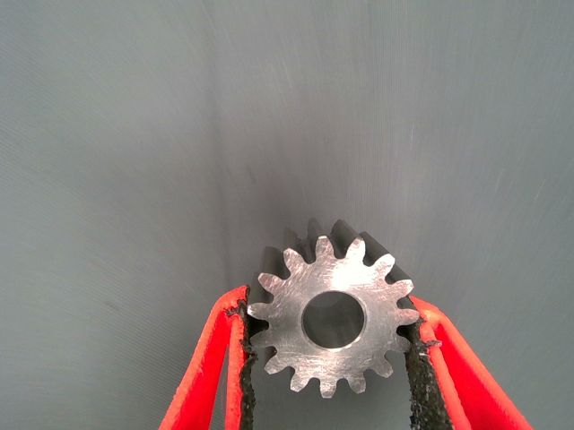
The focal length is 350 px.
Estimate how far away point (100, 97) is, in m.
0.122
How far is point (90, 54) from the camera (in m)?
0.120
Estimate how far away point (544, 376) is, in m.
0.168
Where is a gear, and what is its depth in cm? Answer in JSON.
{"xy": [345, 275], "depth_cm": 8.0}
